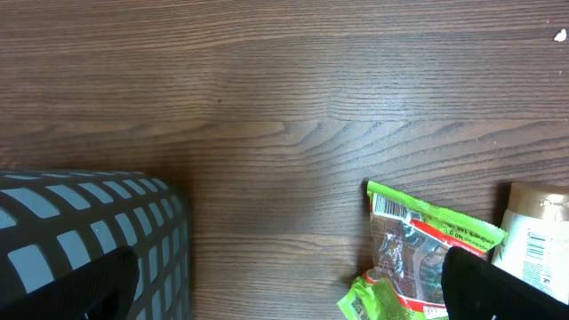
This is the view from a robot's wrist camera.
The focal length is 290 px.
The gripper's remaining advance to be level with the green packet is 14.7 centimeters.
Depth-wise, along the approach, the gold cap lies in front of the fingers by 14.9 centimeters.
For the fingers to line up with the gold cap, the hand should shift 23.2 centimeters right.
With the gripper as reference, the green packet sits to the right.
